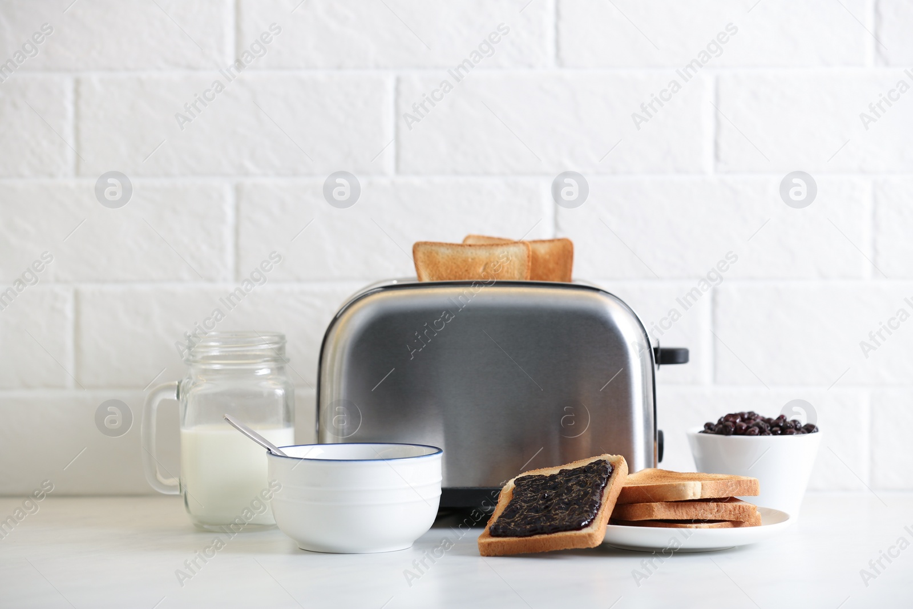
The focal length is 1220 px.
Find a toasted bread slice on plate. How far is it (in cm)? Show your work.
Location: (553, 508)
Edges: (479, 544), (626, 475)
Apparent size = √((626 - 479)² + (544 - 475)²) = 162 px
Physical size ≈ 10.7 cm
Distance from the camera = focal length · physical size / apparent size = 1220 · 10.7 / 162 = 80.6 cm
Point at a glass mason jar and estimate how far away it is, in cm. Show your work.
Location: (214, 441)
Edges: (205, 527), (244, 333)
Apparent size = √((244 - 205)² + (527 - 333)²) = 198 px
Physical size ≈ 14.8 cm
Distance from the camera = focal length · physical size / apparent size = 1220 · 14.8 / 198 = 91.2 cm
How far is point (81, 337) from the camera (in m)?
1.083
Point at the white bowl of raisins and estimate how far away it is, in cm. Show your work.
Location: (760, 455)
Edges: (689, 431), (811, 472)
Apparent size = √((811 - 689)² + (472 - 431)²) = 129 px
Physical size ≈ 9.6 cm
Distance from the camera = focal length · physical size / apparent size = 1220 · 9.6 / 129 = 90.8 cm
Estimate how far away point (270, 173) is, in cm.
109.2
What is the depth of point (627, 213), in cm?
108.9
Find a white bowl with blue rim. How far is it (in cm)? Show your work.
Location: (356, 494)
Edges: (272, 499), (440, 492)
Apparent size = √((440 - 272)² + (499 - 492)²) = 168 px
Physical size ≈ 11.0 cm
Distance from the camera = focal length · physical size / apparent size = 1220 · 11.0 / 168 = 79.9 cm
